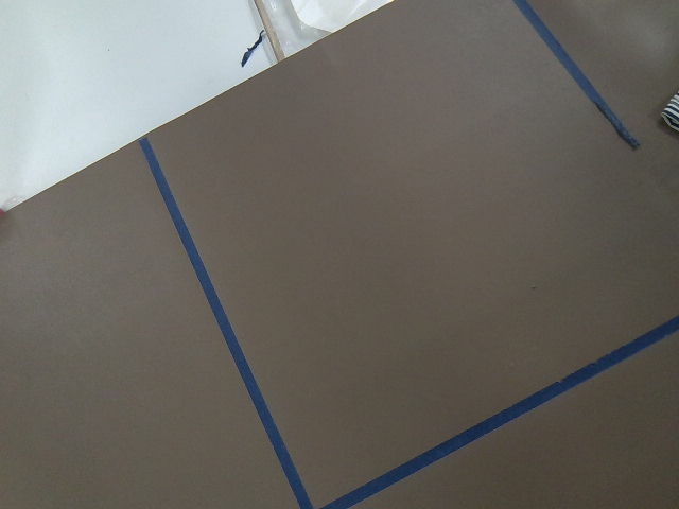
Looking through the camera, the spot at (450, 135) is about 47.0 cm away.
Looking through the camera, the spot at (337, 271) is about 45.5 cm away.
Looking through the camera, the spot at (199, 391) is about 44.7 cm away.
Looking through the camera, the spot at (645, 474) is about 38.6 cm away.
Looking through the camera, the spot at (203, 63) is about 64.3 cm away.
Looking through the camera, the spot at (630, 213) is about 43.2 cm away.
